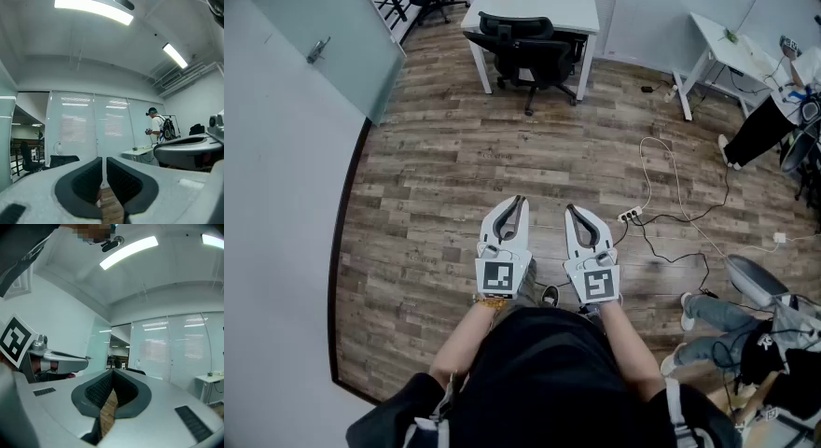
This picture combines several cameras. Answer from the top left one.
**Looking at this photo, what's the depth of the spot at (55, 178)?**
Approx. 1.7 in

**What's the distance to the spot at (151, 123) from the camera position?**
Approx. 113.9 in

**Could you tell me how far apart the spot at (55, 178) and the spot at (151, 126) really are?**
Approx. 125.2 in

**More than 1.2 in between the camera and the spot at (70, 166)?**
Yep

